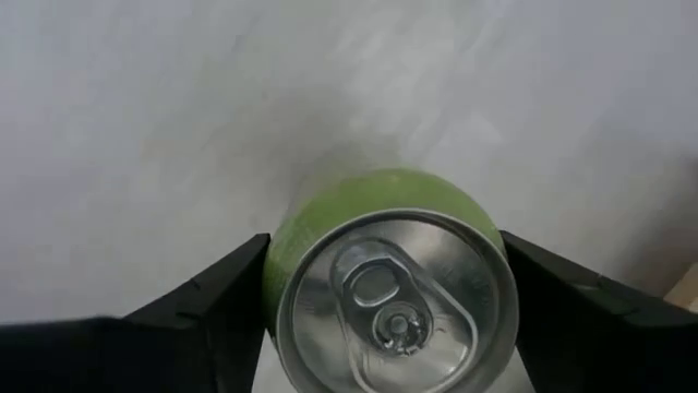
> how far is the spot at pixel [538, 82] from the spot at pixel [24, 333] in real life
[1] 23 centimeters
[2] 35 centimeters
[1]
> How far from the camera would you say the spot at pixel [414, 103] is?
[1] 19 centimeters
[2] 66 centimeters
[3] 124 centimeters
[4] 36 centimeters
[1]
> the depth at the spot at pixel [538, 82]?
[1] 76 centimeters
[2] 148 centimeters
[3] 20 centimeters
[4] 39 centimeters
[3]
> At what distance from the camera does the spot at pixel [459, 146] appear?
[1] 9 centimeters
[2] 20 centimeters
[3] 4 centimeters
[2]
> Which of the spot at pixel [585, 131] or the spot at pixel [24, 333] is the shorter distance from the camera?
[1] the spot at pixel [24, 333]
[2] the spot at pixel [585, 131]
[1]
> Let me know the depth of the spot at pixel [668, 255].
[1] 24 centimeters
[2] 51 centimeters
[1]
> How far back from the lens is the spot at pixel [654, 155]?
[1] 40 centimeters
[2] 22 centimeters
[2]
